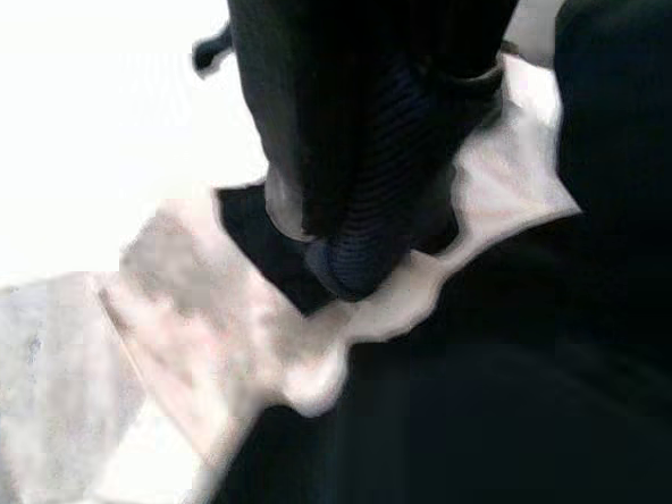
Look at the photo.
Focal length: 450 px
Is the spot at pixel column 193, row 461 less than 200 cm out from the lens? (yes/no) Yes
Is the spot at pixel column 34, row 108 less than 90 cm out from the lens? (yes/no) Yes
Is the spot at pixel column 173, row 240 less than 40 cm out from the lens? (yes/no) No
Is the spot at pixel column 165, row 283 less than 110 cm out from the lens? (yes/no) Yes
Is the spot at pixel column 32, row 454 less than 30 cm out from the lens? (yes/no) No
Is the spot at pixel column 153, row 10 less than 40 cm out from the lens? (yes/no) No
